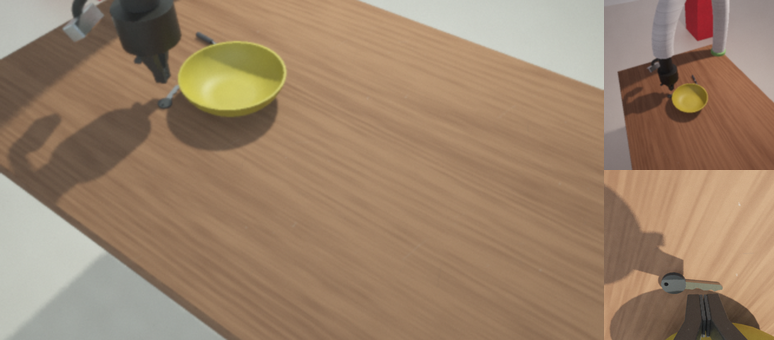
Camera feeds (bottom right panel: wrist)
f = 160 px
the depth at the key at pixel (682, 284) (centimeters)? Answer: 13.2
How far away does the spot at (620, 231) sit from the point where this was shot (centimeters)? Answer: 11.1
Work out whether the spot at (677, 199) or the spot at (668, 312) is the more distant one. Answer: spot at (668, 312)
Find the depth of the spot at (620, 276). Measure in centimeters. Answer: 13.1
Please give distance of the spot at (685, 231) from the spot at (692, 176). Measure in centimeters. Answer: 3.5
